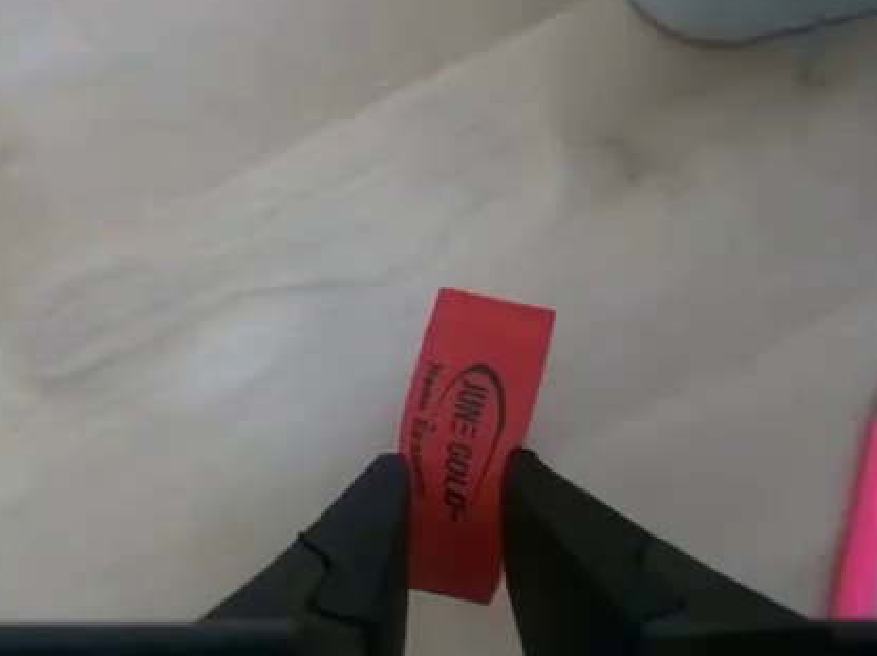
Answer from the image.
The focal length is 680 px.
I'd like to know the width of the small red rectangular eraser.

0.017 m

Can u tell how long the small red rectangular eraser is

0.047 m

